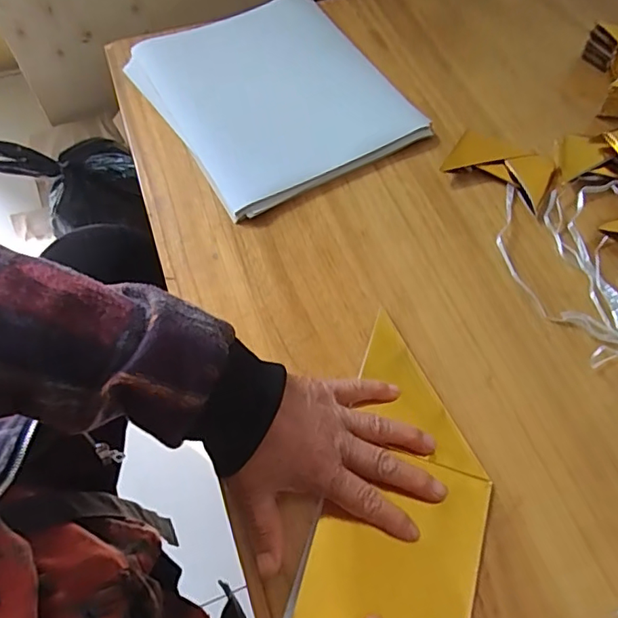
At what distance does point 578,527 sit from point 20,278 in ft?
1.25

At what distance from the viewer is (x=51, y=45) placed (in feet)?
3.07

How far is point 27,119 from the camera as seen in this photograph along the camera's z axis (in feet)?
3.45

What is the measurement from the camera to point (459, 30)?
1.897 ft

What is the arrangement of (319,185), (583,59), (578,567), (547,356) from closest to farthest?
(578,567) < (547,356) < (319,185) < (583,59)

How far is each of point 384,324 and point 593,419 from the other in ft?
0.56

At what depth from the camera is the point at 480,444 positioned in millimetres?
381

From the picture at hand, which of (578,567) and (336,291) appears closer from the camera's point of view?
(578,567)

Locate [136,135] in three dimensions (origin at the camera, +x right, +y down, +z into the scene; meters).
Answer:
(-0.166, -0.168, 0.501)

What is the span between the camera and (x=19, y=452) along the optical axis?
37.1 cm

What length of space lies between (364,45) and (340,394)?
1.388 feet

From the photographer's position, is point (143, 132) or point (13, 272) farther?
point (143, 132)

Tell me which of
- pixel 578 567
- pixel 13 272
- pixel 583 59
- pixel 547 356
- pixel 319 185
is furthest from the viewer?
pixel 583 59

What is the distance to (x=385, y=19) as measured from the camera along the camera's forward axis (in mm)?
583

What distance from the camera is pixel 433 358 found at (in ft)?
1.34

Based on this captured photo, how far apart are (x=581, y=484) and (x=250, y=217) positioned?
1.082 ft

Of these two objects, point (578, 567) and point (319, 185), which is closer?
point (578, 567)

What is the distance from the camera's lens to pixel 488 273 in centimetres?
44.2

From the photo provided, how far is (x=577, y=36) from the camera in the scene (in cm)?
57.9

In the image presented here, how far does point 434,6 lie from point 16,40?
29.92 inches

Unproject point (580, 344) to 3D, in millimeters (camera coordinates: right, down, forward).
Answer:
(217, 28, 415)

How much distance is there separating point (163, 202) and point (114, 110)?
2.272 feet

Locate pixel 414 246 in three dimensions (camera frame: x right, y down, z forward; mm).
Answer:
(93, -55, 455)
